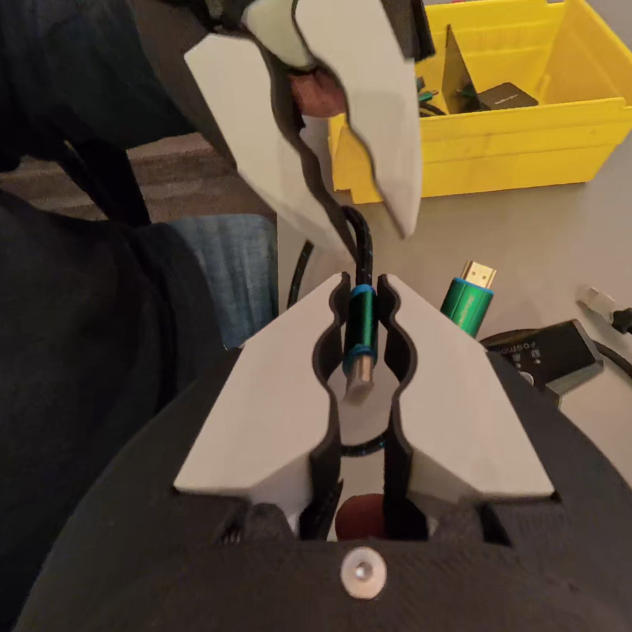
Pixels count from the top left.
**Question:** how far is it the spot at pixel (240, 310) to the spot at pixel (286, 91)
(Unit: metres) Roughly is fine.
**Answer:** 0.27 metres.

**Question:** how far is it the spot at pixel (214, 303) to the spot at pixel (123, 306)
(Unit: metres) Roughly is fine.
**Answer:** 0.09 metres.

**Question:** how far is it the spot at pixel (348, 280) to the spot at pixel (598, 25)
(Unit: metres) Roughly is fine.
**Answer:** 0.47 metres.

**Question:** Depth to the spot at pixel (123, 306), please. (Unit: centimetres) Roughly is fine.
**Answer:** 30 centimetres.

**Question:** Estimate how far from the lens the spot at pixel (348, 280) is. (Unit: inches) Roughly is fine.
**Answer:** 5 inches.

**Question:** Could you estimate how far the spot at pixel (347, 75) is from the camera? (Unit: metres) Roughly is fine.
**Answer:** 0.12 metres.

